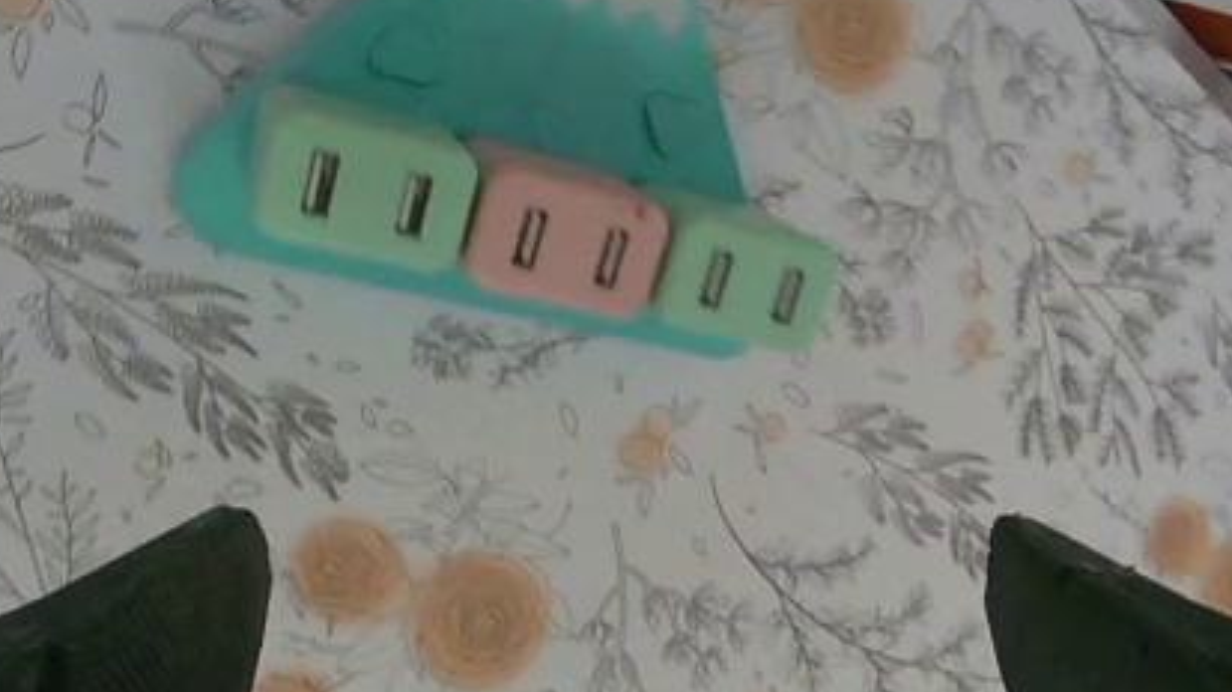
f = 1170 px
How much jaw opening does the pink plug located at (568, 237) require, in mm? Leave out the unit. 28
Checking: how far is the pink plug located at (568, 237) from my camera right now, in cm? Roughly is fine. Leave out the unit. 24
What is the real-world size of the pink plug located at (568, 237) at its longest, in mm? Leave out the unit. 40
